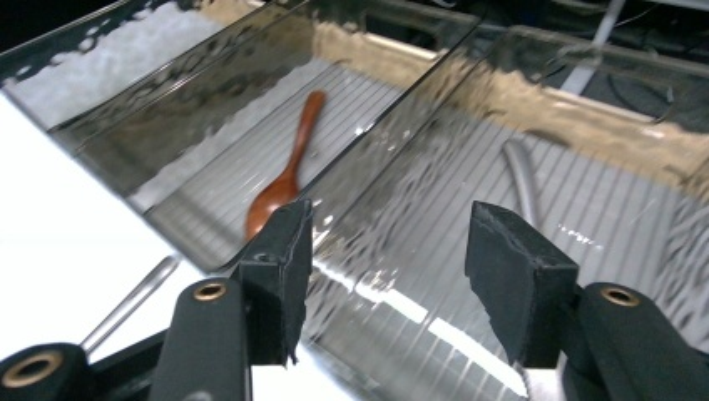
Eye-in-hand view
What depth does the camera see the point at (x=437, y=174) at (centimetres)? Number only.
27.4
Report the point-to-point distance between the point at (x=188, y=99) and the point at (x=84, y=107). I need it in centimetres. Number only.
18.6
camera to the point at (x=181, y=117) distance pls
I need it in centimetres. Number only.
27.9
